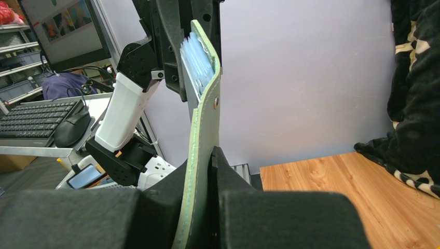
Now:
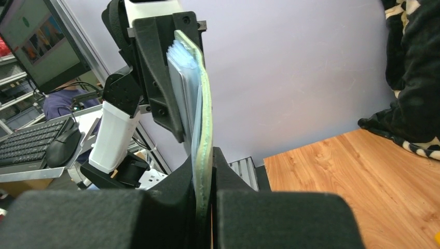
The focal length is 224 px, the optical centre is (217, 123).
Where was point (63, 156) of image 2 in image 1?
[72, 138]
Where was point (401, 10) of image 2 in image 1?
[411, 48]
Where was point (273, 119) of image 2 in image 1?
[275, 131]
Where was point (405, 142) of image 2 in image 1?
[397, 171]
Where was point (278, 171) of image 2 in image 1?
[273, 182]
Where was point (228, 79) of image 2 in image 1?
[239, 86]
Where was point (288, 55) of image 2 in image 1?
[299, 72]
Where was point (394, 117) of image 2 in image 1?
[389, 146]
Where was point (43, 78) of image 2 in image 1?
[59, 57]
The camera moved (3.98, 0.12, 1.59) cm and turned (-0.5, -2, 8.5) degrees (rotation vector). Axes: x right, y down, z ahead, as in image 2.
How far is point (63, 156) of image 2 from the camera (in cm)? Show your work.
Match in image 1: (72, 138)
Lens distortion: small
Corrected for the turn = (72, 138) rotated by (0.5, 2, -8.5) degrees = (87, 156)
Shift in x = 87 - 63 = 24 px
Pixels from centre = 87 - 217 = -130 px
Depth = (focal length * move right - pixels from centre * move ahead) / shift = (224 * 3.98 - (-130) * 1.59) / 24 = (891.52 - (-206.7)) / 24 = 1098.22 / 24 = 45.8 cm
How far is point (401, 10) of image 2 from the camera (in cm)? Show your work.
Match in image 1: (411, 48)
Lens distortion: small
Corrected for the turn = (411, 48) rotated by (0.5, 2, -8.5) degrees = (412, 14)
Shift in x = 412 - 401 = 11 px
Pixels from centre = 412 - 217 = 195 px
Depth = (focal length * move right - pixels from centre * move ahead) / shift = (224 * 3.98 - 195 * 1.59) / 11 = (891.52 - 310.05) / 11 = 581.47 / 11 = 52.9 cm
